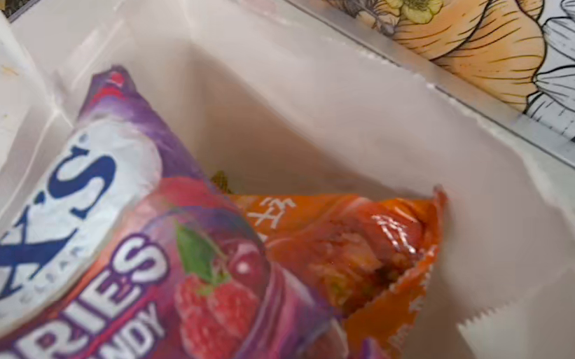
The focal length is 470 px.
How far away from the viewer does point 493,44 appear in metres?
0.481

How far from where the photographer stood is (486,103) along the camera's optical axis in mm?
507

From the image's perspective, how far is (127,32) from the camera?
0.141m

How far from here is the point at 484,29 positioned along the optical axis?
0.475 metres

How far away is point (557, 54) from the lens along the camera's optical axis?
45.6 cm

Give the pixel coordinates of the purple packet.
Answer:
[125,300]

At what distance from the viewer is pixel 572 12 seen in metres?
0.428

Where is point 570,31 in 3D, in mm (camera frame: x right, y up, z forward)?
(208, 107, 439)

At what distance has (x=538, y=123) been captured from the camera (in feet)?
1.650

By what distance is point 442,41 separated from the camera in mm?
506
